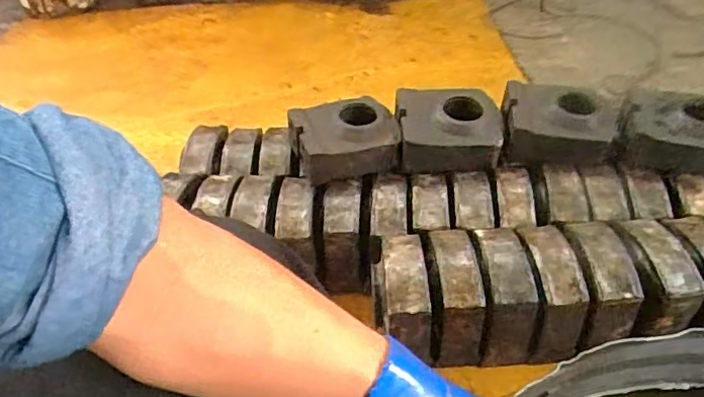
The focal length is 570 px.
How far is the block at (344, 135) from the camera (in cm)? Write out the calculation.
Edge pixels: (292, 149), (400, 129)
Real size ~ 20.6 cm
Size in the image = sqrt((400 - 292)**2 + (149 - 129)**2) = 110 px
Depth = focal length * real size / size in the image = 570 * 20.6 / 110 = 106.7 cm
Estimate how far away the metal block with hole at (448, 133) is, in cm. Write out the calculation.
Edge pixels: (400, 128), (503, 128)
Real size ~ 19.4 cm
Size in the image = 503 - 400 = 103 px
Depth = focal length * real size / size in the image = 570 * 19.4 / 103 = 107.4 cm
